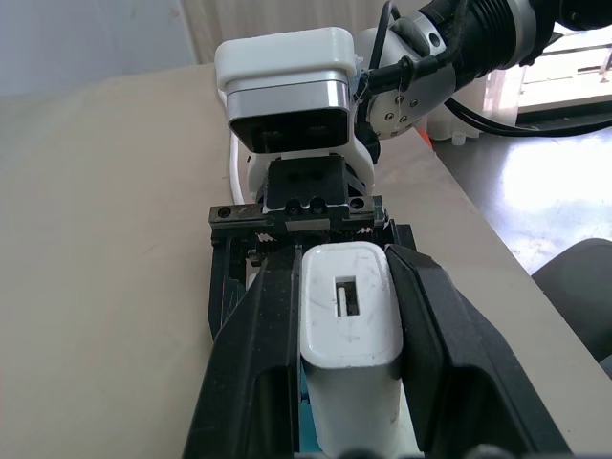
Question: Say the depth of the white charger at pixel (350, 330). A rough figure will do.
Answer: about 8 centimeters

Question: i need the depth for pixel (205, 178)
A rough figure will do.
Answer: about 31 centimeters

Question: Depth estimate for pixel (227, 179), please. A rough figure will do.
Answer: about 30 centimeters

Question: Checking: how far is the white charger at pixel (350, 330) from pixel (256, 106)? A rough figure will do.
Answer: about 8 centimeters

Question: For my depth test, please say which of pixel (306, 336) and pixel (563, 321) is the farther object.
Answer: pixel (563, 321)

Question: As seen in the photo, which lies farther from the camera: pixel (256, 106) or pixel (351, 345)?
Answer: pixel (256, 106)

